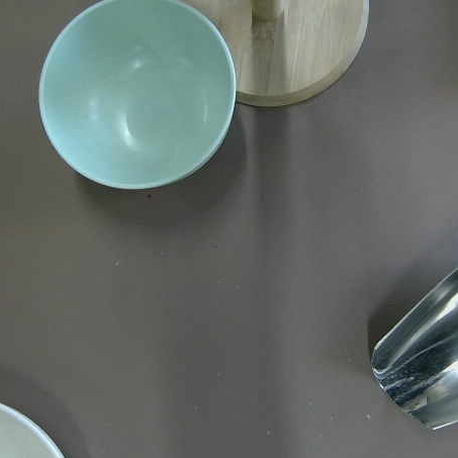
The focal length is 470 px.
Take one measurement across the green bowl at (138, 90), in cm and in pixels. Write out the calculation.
Physical span ≈ 13.3 cm
Edges: (38, 90), (235, 90)
Span in pixels = 235 − 38 = 197 px
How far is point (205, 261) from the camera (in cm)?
36.0
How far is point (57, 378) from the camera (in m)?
0.362
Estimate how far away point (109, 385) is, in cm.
35.9
